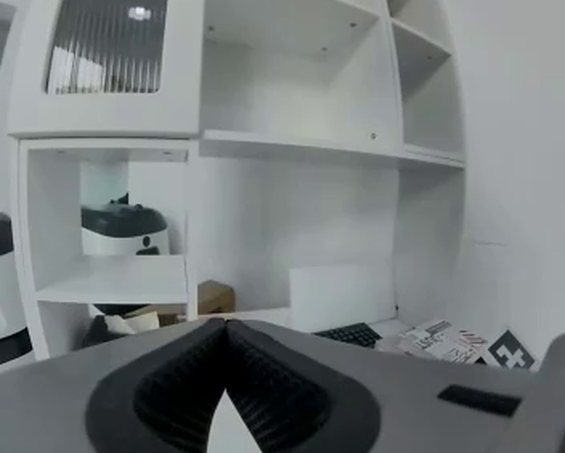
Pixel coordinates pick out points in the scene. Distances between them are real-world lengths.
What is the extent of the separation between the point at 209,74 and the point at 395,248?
31.85 inches

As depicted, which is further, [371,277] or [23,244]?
[371,277]

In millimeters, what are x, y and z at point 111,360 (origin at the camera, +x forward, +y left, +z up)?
(64, 54, -47)

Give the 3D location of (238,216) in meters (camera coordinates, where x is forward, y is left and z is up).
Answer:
(1.195, 0.217, 0.051)

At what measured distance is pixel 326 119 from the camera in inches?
26.37

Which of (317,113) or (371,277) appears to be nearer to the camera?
(317,113)

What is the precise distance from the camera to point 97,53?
0.756 feet

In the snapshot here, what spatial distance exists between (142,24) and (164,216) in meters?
1.33

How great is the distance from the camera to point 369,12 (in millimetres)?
418

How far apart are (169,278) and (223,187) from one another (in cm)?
86.0

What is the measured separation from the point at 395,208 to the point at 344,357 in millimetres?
865

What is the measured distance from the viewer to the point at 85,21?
0.686 ft

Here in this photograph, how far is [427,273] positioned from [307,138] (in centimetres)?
61.6

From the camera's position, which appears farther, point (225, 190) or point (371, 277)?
point (225, 190)

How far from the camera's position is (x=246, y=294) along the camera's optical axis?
1.23 m

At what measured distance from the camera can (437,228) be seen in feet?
2.33

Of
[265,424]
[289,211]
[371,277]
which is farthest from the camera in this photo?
[289,211]

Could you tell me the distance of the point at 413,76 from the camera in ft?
2.24

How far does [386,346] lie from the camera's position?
0.59 meters

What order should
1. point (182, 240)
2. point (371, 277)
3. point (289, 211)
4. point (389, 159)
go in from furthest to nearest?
point (182, 240) → point (289, 211) → point (371, 277) → point (389, 159)

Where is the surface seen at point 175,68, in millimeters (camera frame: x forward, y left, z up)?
(277, 142, 225)

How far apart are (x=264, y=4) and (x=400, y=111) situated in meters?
0.36

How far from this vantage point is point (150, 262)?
18.72 inches
